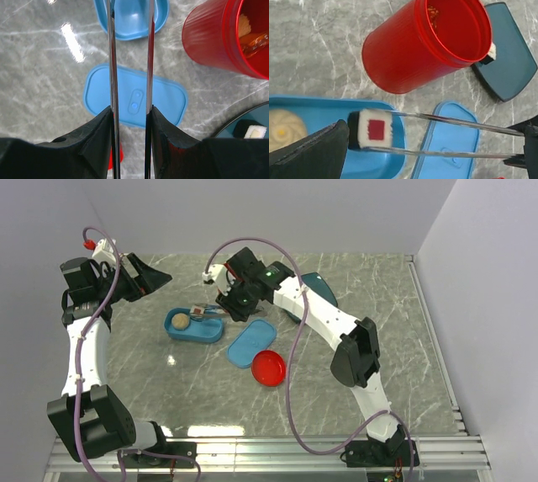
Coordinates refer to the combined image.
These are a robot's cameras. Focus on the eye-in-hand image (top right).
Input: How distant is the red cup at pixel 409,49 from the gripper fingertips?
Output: 228mm
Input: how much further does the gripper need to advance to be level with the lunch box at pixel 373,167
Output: 101mm
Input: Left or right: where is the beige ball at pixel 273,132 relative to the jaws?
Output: Left
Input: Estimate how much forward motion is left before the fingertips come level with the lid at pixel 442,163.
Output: 140mm
